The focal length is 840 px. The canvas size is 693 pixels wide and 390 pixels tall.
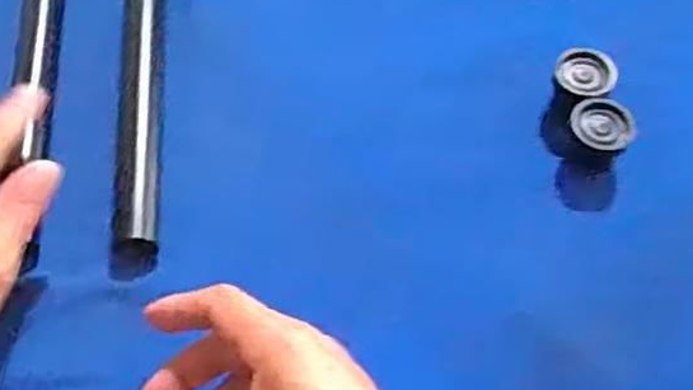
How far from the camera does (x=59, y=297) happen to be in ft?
1.503

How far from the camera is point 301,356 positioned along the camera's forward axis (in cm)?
33.0

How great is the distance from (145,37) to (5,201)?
14.9 cm

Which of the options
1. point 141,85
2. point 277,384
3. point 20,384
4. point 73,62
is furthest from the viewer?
point 73,62

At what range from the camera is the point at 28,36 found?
1.708ft

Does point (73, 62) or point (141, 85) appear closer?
point (141, 85)

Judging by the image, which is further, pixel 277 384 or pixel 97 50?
pixel 97 50

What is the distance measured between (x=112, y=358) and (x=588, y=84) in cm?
30.8

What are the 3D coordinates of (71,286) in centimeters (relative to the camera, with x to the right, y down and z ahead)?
(-14.9, 5.0, 46.2)

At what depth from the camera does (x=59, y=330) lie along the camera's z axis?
0.452 meters

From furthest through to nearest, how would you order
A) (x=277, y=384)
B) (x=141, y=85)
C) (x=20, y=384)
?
1. (x=141, y=85)
2. (x=20, y=384)
3. (x=277, y=384)

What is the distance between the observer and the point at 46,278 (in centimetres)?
46.1

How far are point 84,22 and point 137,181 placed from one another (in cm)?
17.3

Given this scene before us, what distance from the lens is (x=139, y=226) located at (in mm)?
465

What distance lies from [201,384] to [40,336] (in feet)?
0.368

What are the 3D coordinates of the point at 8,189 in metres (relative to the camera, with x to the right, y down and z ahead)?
(-0.167, -0.002, 0.423)

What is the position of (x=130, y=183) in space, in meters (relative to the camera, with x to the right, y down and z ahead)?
(-0.120, -0.006, 0.475)

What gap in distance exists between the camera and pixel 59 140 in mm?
534

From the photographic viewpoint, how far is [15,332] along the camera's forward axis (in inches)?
17.61

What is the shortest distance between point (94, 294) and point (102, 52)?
0.203 m

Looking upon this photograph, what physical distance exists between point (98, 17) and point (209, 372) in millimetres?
307

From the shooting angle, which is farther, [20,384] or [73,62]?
[73,62]

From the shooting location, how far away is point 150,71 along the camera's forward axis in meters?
0.511
